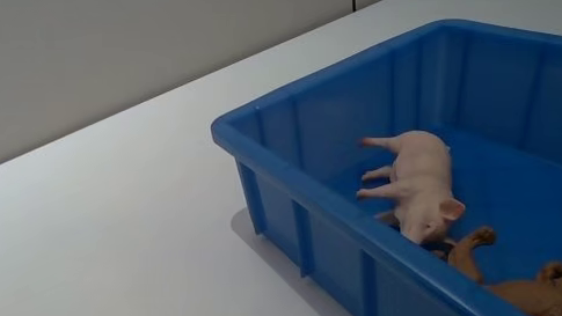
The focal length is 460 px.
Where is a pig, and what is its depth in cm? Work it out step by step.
Position in the image: (420, 188)
Opposite edges: (357, 197), (450, 182)
Size in pixels = √((450 − 357)² + (197 − 182)²) = 94 px
Physical size ≈ 4.5 cm
Depth = focal length × physical size / size in pixels = 460 × 4.5 / 94 = 22.0 cm
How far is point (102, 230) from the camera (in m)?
0.303
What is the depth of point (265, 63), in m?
0.480
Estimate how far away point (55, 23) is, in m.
0.406
